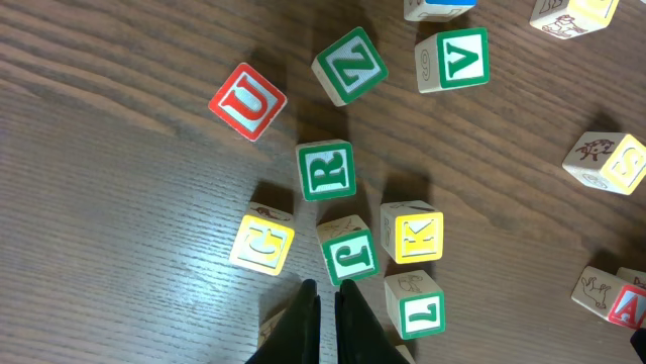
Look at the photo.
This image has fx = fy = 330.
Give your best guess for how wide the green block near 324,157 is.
~31 millimeters
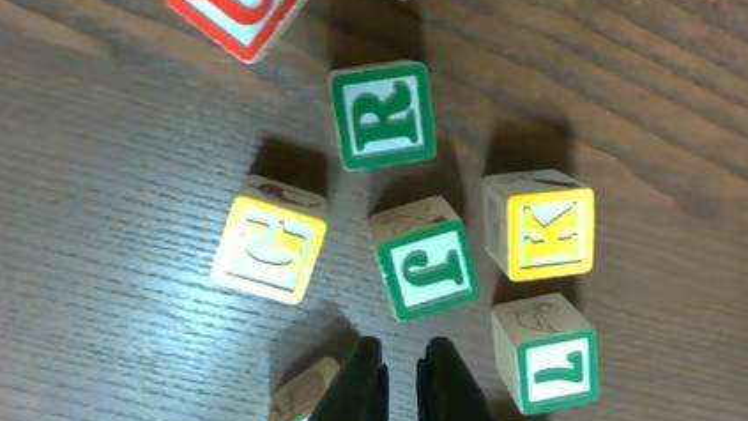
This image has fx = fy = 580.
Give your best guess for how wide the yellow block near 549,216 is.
~30 millimeters
